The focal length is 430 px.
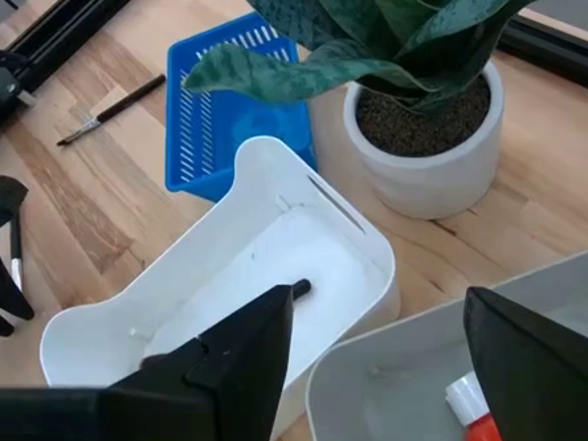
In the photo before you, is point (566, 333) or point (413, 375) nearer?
point (566, 333)

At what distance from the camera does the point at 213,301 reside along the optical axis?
1.088ft

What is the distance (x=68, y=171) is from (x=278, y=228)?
259mm

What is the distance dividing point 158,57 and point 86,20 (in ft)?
0.420

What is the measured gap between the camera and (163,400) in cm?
4.7

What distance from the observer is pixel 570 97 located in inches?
11.57

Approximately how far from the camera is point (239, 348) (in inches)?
2.83

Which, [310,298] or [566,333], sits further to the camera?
[310,298]

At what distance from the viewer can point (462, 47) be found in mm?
180

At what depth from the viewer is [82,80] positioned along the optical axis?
0.524 meters

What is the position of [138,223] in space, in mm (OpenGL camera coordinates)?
(-137, -3, -400)

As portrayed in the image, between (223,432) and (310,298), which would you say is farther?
(310,298)

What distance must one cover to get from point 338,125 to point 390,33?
6.22 inches

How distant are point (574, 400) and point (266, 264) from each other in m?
0.275

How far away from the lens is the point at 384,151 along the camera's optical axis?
0.827ft

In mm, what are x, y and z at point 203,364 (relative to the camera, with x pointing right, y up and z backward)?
(-14, -22, -66)

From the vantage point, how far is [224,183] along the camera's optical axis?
0.324 m
